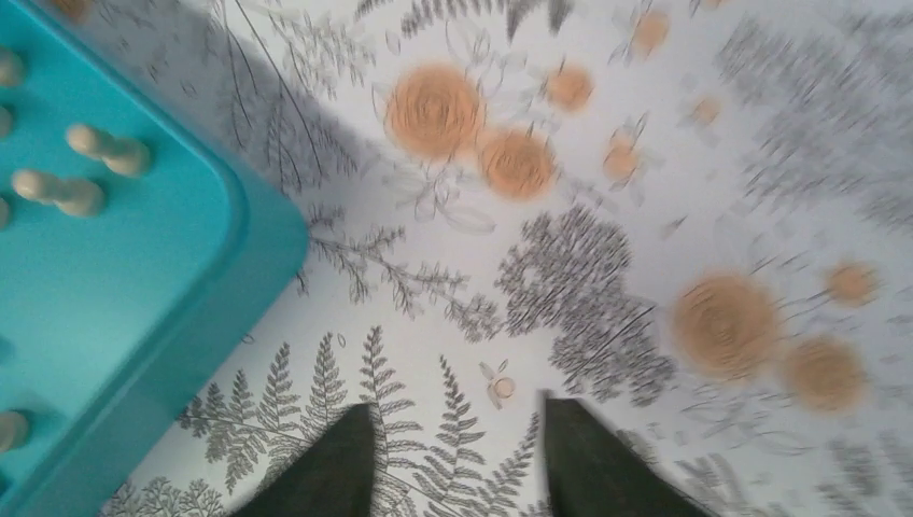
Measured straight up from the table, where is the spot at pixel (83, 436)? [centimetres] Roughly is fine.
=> 5
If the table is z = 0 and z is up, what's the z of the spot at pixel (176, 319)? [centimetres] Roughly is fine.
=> 5
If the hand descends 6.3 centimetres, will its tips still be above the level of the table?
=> yes
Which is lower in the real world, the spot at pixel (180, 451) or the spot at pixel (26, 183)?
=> spot at pixel (180, 451)
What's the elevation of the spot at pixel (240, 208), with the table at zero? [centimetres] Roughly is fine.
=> 5
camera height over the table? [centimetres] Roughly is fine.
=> 19
